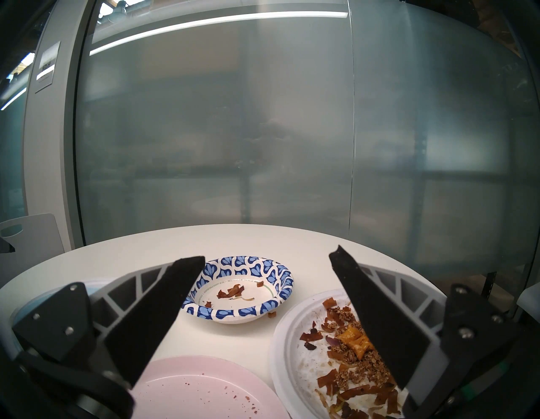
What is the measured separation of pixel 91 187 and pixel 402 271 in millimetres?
1326

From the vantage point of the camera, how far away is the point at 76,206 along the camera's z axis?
0.935 m

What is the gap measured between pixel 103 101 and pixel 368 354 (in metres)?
1.306

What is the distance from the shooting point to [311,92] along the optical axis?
767 mm

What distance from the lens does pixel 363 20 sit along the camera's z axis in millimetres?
688

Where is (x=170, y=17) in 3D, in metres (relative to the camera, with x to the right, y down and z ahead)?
(-0.440, -0.850, 0.763)

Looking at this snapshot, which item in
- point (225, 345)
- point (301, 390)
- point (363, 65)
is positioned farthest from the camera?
point (363, 65)

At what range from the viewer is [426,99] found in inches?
28.26

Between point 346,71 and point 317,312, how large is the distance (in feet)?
2.767

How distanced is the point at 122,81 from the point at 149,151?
0.373 metres

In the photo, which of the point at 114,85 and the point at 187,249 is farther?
the point at 114,85

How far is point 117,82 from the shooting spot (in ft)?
2.739

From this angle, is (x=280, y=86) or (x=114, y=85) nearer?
(x=280, y=86)

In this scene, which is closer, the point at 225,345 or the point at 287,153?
the point at 225,345

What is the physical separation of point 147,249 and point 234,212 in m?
0.407

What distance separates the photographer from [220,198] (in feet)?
2.889

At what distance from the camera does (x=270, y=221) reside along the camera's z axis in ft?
2.879

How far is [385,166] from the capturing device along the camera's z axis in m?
0.786

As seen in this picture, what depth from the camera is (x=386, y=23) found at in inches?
26.64

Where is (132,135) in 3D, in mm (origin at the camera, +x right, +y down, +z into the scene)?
(-618, -317, 871)

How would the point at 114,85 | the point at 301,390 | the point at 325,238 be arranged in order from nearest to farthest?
the point at 301,390 < the point at 325,238 < the point at 114,85

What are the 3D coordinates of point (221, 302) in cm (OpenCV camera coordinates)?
(-7.4, 15.9, 32.1)

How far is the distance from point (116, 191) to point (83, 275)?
68.6 cm
